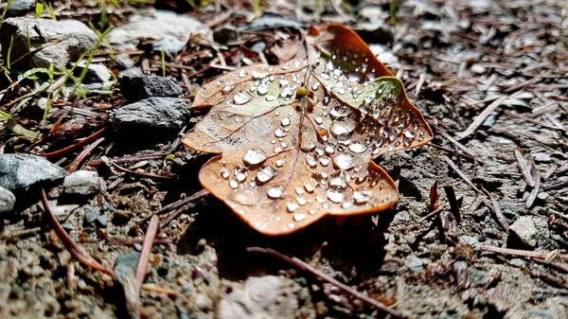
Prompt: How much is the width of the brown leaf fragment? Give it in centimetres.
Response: For the brown leaf fragment, the width is 5.5 cm.

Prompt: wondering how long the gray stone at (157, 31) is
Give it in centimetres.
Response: The longest visible dimension of the gray stone at (157, 31) is 3.5 cm.

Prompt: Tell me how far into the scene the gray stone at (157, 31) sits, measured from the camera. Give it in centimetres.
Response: The photo places the gray stone at (157, 31) at a depth of 25.1 cm.

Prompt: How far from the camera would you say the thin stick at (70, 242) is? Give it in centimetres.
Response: From the viewpoint of this photo, the thin stick at (70, 242) is 16.3 cm away.

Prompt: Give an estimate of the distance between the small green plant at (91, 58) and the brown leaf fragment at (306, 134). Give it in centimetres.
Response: The segment joining the small green plant at (91, 58) and the brown leaf fragment at (306, 134) has a length of 6.5 cm.

